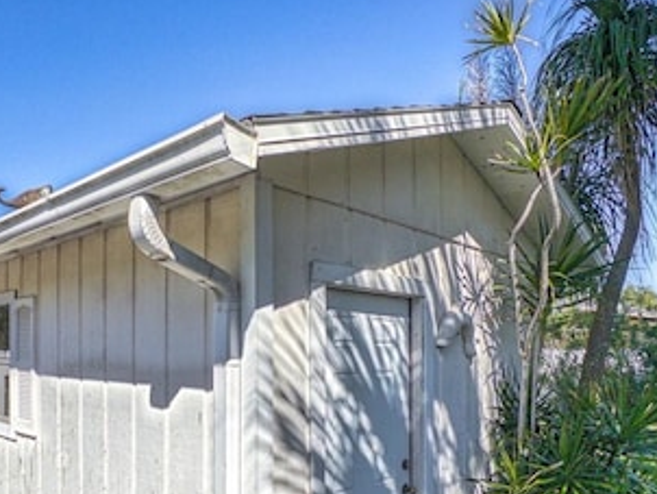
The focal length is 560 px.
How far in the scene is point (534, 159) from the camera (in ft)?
13.6

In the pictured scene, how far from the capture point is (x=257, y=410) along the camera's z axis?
253 cm

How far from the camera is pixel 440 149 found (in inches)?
169

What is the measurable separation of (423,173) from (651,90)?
101 inches

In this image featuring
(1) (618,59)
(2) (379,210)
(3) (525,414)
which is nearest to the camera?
(2) (379,210)

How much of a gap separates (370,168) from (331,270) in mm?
759

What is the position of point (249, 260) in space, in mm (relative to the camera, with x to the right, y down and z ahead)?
(-387, 73, 2632)

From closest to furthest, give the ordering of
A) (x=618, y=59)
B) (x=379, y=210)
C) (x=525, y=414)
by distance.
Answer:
(x=379, y=210) → (x=525, y=414) → (x=618, y=59)

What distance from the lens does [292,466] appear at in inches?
105

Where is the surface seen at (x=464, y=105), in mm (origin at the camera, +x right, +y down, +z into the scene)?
(763, -790, 3670)

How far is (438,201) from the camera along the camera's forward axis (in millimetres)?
4217

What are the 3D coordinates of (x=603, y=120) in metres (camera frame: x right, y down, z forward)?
(2.23, -0.97, 5.33)

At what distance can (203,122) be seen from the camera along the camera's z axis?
214cm

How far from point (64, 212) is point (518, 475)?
3.70 meters

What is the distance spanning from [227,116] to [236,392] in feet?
4.03

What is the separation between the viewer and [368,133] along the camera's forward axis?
115 inches

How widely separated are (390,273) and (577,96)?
1735 mm

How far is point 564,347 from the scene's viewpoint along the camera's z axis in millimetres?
7283

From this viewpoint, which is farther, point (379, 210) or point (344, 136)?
point (379, 210)

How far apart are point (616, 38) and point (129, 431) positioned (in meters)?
5.01

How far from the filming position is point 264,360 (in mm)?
2604

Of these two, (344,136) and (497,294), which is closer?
(344,136)

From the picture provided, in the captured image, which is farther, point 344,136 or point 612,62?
point 612,62
